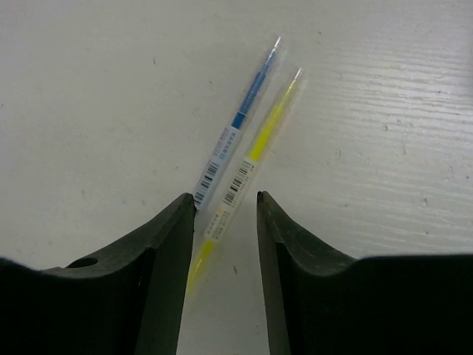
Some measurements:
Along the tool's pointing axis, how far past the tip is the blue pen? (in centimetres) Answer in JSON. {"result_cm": 4.2}
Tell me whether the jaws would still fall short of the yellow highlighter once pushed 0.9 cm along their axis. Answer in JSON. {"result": true}
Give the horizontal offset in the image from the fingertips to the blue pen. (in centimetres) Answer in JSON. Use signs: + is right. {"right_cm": 0.2}
